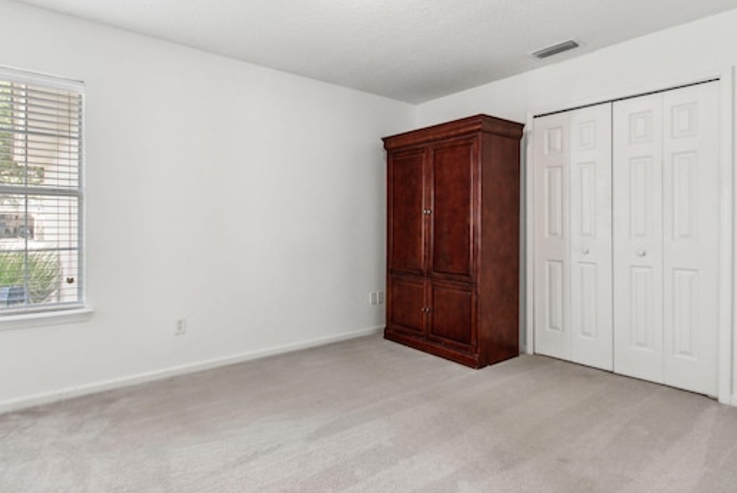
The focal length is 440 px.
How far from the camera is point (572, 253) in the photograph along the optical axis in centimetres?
379

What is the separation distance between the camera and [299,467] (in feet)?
6.96

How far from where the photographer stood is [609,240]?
140 inches

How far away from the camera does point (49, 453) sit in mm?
2139

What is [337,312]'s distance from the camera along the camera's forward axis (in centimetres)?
439

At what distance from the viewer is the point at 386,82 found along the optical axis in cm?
419

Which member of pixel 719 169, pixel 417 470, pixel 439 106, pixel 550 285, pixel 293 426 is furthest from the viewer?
pixel 439 106

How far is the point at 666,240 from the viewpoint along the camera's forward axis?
3.28 metres

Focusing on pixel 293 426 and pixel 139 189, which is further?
pixel 139 189

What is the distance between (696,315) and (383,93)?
128 inches

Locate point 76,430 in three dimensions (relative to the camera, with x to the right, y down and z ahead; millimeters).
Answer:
(-1649, 1035, 2380)

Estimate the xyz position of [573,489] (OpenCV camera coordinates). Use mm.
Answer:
(890, 1062, 2034)

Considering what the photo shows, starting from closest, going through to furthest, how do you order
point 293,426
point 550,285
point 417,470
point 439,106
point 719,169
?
point 417,470 → point 293,426 → point 719,169 → point 550,285 → point 439,106

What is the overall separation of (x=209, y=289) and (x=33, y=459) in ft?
5.27

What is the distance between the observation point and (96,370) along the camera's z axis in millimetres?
2934

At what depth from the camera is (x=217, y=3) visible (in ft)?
8.61

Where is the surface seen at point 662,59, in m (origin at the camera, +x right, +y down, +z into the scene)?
(2.07, -1.33, 3.21)

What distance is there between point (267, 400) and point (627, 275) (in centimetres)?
281

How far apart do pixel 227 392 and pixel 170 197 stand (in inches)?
58.9

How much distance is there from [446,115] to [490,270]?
1859 millimetres

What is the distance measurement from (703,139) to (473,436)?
250 centimetres

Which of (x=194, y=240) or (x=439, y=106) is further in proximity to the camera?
(x=439, y=106)

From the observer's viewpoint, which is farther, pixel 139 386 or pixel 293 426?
pixel 139 386
